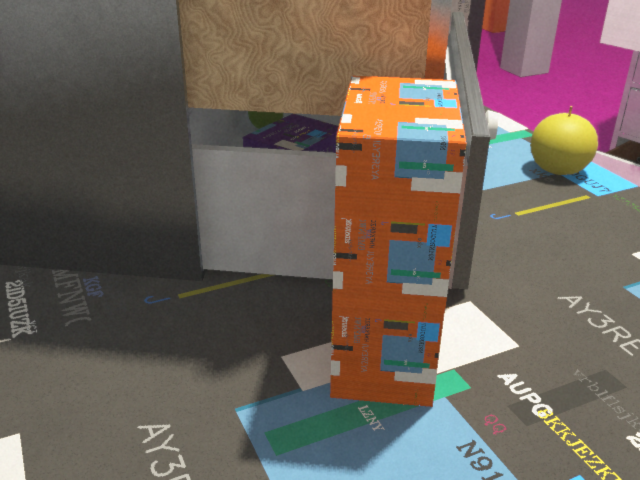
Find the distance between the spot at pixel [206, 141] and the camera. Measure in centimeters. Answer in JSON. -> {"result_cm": 66.8}
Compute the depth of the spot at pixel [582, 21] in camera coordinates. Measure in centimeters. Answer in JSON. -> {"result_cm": 386.4}
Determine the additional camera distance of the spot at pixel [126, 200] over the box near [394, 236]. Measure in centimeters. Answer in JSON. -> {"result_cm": 14.3}
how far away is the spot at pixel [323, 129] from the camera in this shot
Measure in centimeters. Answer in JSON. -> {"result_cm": 70.7}
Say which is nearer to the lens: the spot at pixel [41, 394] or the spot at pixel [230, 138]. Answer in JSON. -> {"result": "spot at pixel [41, 394]"}
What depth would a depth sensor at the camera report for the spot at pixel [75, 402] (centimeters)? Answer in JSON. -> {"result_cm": 42.1}
